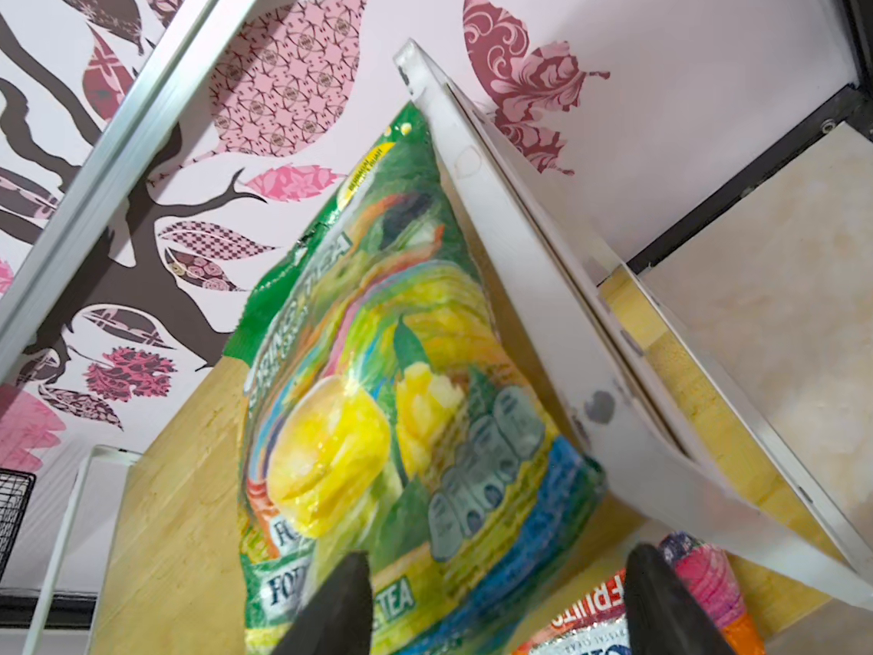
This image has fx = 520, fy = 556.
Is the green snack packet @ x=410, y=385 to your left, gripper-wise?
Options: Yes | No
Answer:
Yes
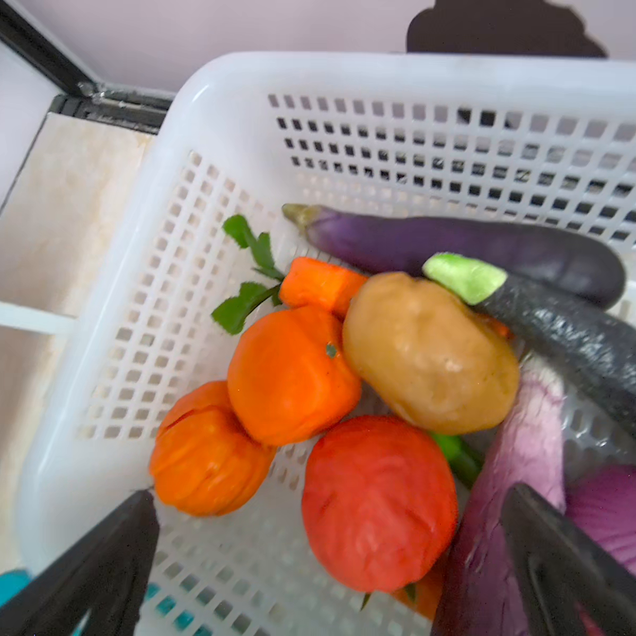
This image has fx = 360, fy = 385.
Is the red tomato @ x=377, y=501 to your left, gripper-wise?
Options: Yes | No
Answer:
No
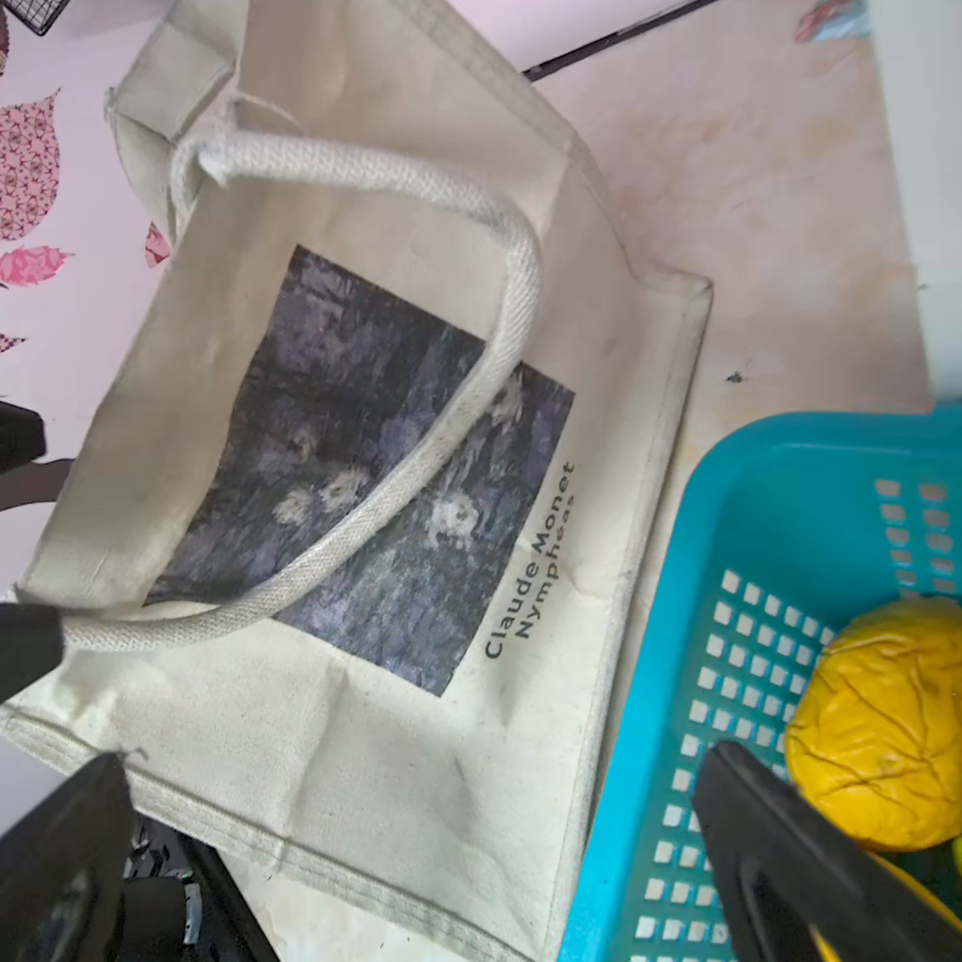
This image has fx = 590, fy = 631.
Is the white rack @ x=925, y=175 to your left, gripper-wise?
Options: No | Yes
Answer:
No
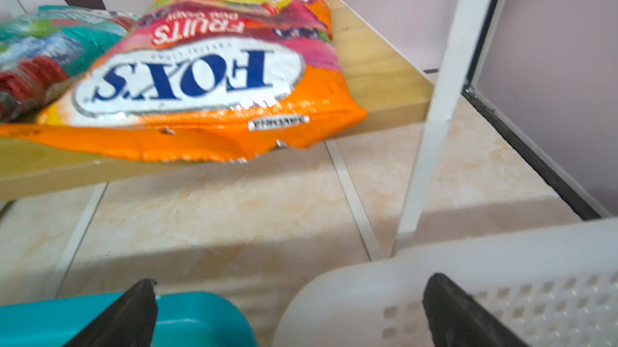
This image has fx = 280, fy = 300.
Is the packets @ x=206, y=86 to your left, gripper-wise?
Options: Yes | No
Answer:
Yes
